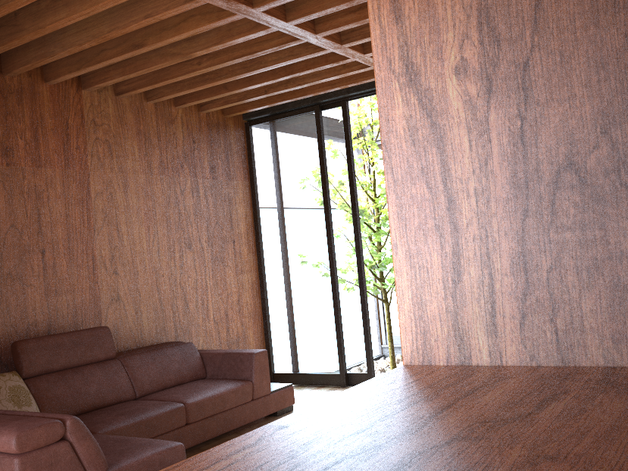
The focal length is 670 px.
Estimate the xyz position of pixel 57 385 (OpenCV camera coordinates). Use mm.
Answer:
(-1406, 822, 3709)

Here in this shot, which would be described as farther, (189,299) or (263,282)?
(263,282)

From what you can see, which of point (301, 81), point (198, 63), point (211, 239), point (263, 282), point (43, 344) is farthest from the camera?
point (263, 282)

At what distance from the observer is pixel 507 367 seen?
75cm

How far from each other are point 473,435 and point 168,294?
4552 millimetres

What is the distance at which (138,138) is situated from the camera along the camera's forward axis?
4796 millimetres

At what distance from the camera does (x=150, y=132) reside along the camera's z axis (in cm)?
490

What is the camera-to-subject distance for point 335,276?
5.36m

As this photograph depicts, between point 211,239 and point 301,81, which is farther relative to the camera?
point 211,239

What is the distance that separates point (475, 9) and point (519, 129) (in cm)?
15

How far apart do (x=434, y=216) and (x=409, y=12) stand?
0.82 feet

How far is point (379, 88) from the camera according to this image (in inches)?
33.1

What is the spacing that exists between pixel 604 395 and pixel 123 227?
14.2 ft

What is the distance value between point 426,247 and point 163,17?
2840mm

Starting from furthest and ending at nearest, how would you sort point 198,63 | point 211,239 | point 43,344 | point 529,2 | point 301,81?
1. point 211,239
2. point 301,81
3. point 198,63
4. point 43,344
5. point 529,2

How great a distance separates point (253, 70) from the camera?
436 cm

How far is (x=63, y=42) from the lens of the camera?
3.66 m

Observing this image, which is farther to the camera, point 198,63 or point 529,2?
point 198,63

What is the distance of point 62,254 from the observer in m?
4.19

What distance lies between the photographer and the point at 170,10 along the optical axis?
3.22 metres

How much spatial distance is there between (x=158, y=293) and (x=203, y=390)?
1.00 m

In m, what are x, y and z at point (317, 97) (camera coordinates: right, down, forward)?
(0.02, -1.11, 5.39)

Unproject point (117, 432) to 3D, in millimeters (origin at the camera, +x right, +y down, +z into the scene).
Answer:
(-996, 1002, 3423)
